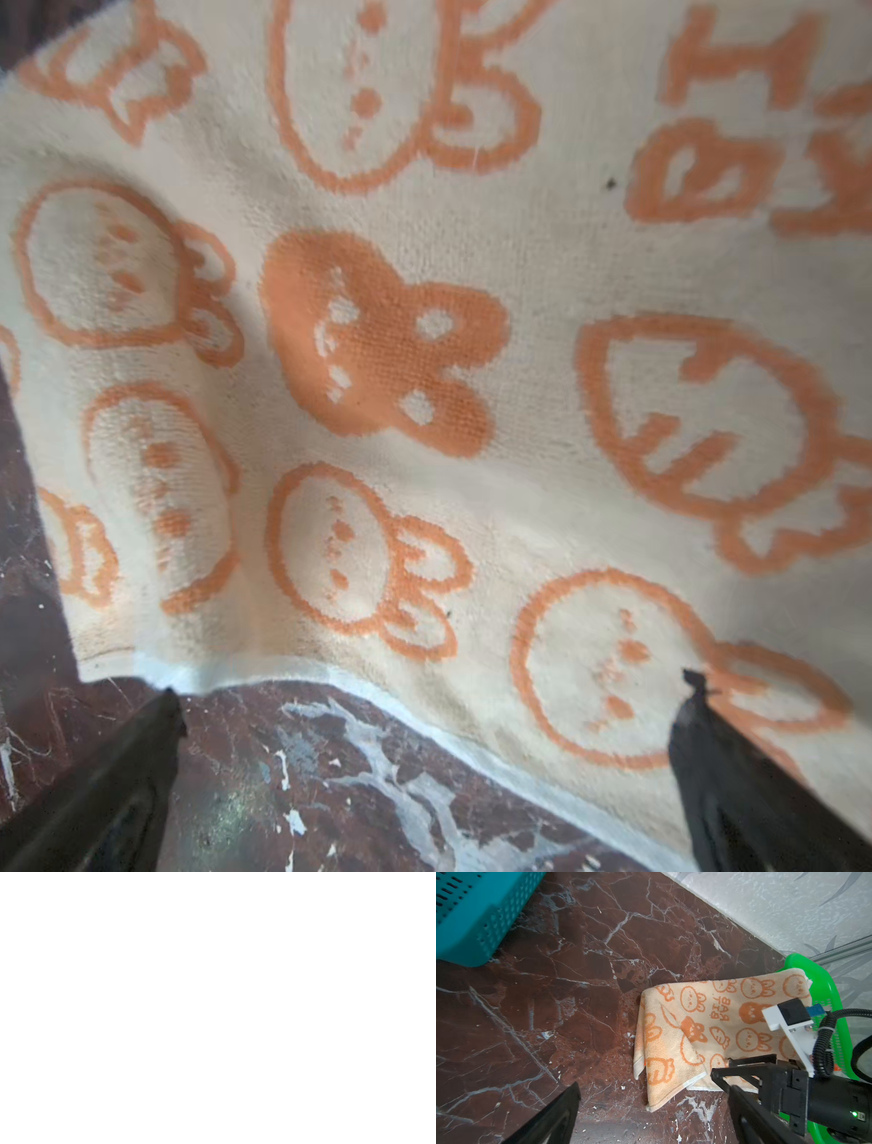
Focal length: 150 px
The lateral correction needed for the teal basket seen at (471, 919) is to the left.
Along where the gripper points, the separation between its tips and the teal basket seen at (471, 919) is 57 mm.
Pointing the TCP at the teal basket seen at (471, 919) means moving it in the image up.
